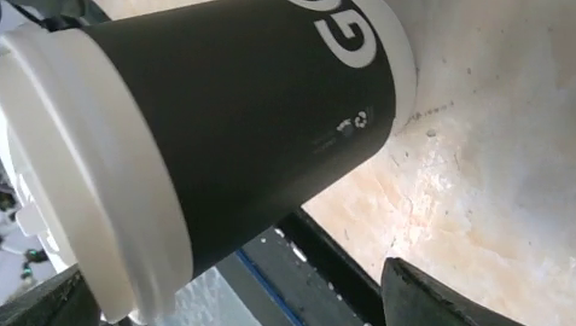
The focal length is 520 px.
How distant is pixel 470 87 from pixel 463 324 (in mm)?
85

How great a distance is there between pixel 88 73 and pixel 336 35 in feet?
0.235

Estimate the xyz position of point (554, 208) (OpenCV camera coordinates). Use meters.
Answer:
(0.075, 0.013, 0.151)

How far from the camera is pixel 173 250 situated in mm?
118

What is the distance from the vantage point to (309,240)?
28.8cm

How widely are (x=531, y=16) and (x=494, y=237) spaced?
0.073m

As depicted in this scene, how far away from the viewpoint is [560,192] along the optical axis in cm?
14.8

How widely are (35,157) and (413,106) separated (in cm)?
12.2

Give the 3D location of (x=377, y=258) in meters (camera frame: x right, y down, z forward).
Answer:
(0.040, 0.044, 0.238)

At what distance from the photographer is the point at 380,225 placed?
0.225 metres

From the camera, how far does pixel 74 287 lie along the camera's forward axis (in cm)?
11.6

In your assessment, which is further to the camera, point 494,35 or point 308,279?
point 308,279

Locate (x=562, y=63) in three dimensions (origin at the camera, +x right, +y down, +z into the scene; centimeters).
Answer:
(6.7, -2.4, 13.4)

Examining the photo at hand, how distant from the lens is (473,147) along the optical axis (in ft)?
0.548

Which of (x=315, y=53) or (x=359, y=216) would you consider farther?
(x=359, y=216)

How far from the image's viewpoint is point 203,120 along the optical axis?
0.397ft

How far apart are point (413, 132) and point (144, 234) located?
0.109 m

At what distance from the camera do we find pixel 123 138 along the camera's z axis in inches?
4.31

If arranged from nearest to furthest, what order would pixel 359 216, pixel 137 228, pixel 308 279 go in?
pixel 137 228, pixel 359 216, pixel 308 279

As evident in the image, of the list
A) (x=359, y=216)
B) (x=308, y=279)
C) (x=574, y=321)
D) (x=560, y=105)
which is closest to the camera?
(x=560, y=105)

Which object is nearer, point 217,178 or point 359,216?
point 217,178

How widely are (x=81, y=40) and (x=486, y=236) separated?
13.8 centimetres

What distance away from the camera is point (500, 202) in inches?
6.54
